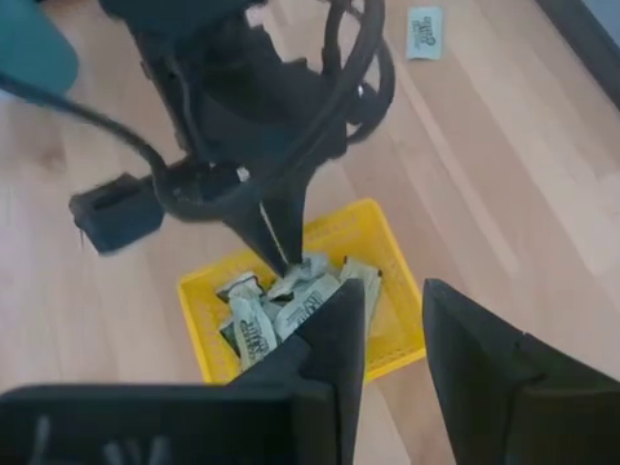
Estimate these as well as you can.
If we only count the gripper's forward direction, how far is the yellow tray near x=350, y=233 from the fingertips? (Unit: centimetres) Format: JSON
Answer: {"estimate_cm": 20.8}
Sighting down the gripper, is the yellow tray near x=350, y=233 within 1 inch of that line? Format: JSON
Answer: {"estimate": false}
